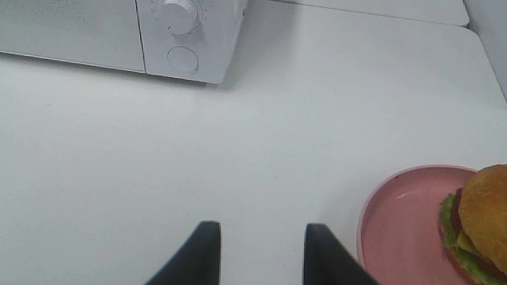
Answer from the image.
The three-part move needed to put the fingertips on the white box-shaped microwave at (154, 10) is 107 mm to the left, 35 mm up and 371 mm forward.
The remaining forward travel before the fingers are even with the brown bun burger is 180 mm.
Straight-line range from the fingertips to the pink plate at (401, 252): 298 mm.
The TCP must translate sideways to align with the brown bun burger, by 171 mm to the right.
